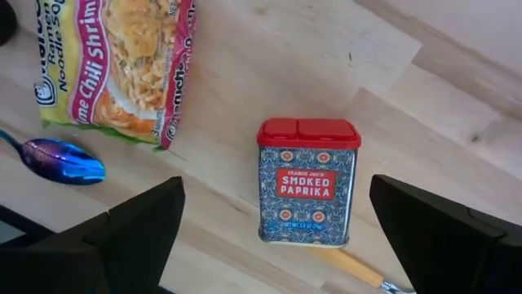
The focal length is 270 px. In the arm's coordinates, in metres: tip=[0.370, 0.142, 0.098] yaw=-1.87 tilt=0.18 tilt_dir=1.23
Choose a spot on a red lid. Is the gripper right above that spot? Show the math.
Red lid: pixel (308, 133)
Spot straight below the gripper: (293, 143)
Error right in the image ≈ 0.008 m
Error up in the image ≈ 0.005 m
Image right, in the arm's axes = (cos(yaw), sin(yaw)) = (cos(-1.87), sin(-1.87)) = (-0.295, -0.956)
Image up, in the arm's axes = (-sin(yaw), cos(yaw)) = (0.956, -0.295)
Move = error right × image right + error up × image up = 0.008 × (-0.295, -0.956) + 0.005 × (0.956, -0.295) = (0.002, -0.009) m
Goal = tip + move = (0.370, 0.142) + (0.002, -0.009) = (0.372, 0.133) m
Length of the move = √(0.002² + (-0.009)²) = 0.009 m
Lined up (within 0.02 m)? 0.009 < 0.02, so yes
